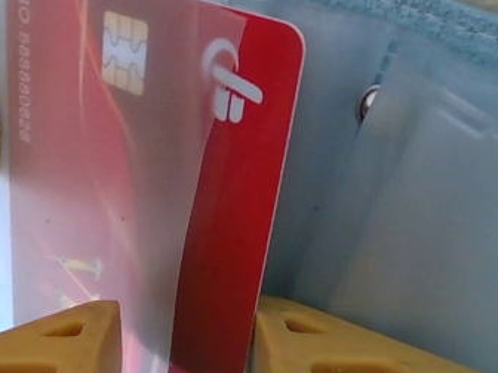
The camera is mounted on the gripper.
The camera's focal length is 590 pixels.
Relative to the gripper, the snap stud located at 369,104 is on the right.
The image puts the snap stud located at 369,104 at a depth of 7.4 cm.
